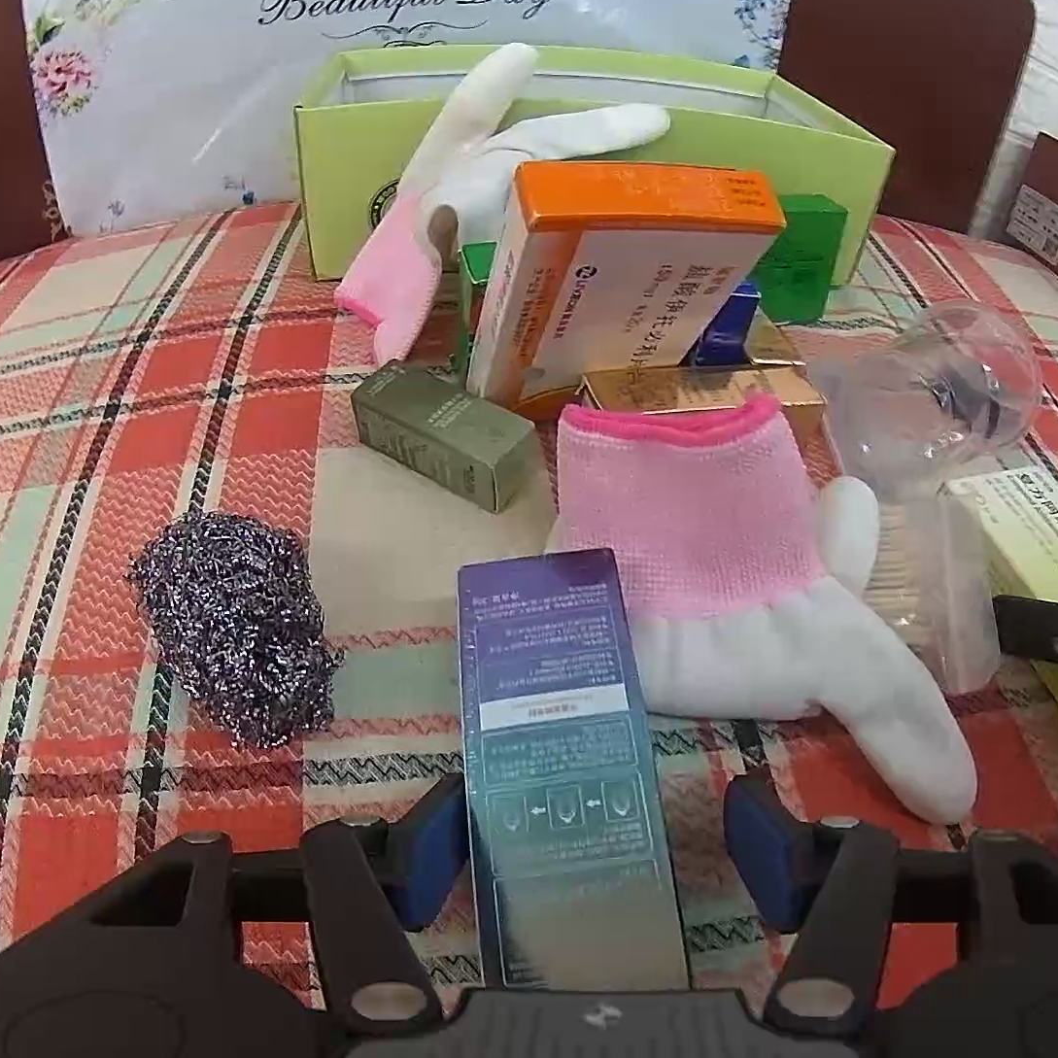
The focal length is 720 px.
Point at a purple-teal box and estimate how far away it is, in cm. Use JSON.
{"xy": [558, 726], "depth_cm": 14.4}
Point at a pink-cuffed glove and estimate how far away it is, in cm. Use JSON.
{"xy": [708, 561], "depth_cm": 17.8}
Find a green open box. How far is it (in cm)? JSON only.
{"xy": [721, 139], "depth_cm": 26.7}
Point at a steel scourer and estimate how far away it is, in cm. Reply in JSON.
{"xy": [237, 624], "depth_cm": 14.1}
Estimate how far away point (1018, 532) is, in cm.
22.2
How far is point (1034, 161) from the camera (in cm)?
43.7
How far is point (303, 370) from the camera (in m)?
0.25
